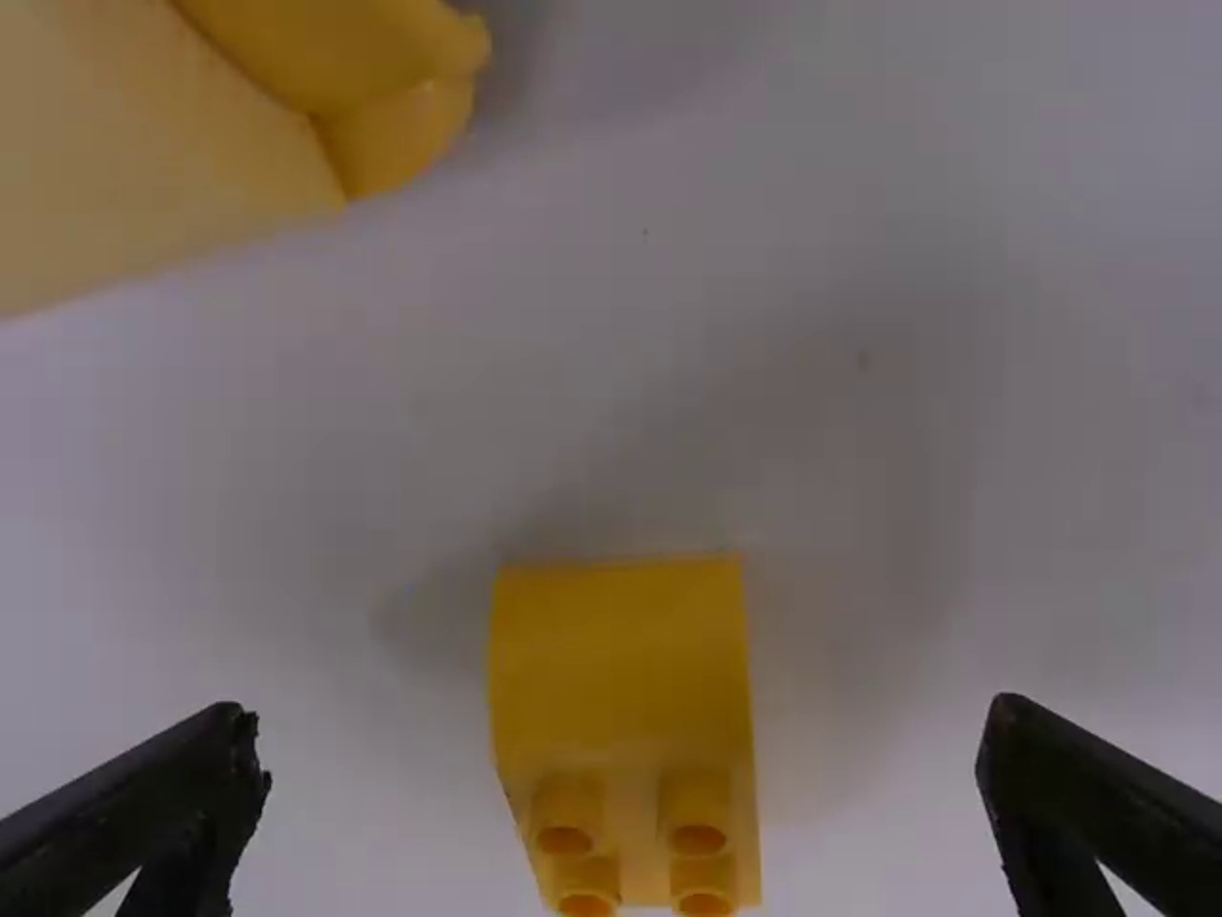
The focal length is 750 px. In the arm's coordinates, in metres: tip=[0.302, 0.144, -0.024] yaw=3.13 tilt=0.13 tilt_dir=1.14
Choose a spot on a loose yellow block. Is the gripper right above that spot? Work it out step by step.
Loose yellow block: pixel (629, 726)
Going straight down, the gripper lands at: (618, 742)
Error right in the picture ≈ 0.002 m
Error up in the picture ≈ 0.011 m
Picture right, in the arm's axes = (cos(yaw), sin(yaw)) = (cos(3.13), sin(3.13)) = (-1.000, 0.012)
Picture up, in the arm's axes = (-sin(yaw), cos(yaw)) = (-0.012, -1.000)
Move = error right × picture right + error up × picture up = 0.002 × (-1.000, 0.012) + 0.011 × (-0.012, -1.000) = (-0.002, -0.011) m
Target = tip + move = (0.302, 0.144) + (-0.002, -0.011) = (0.300, 0.133) m
Length of the move = √((-0.002)² + (-0.011)²) = 0.011 m
Lined up (within 0.02 m)? 0.011 < 0.02, so yes
